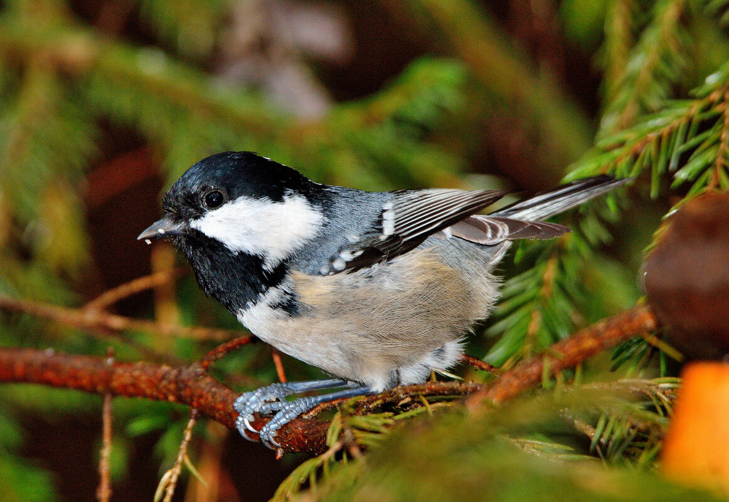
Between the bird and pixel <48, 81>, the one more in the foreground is the bird.
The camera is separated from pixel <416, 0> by 0.246 m.
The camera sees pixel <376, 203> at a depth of 0.203 m.
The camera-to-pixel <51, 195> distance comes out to 0.236 m.
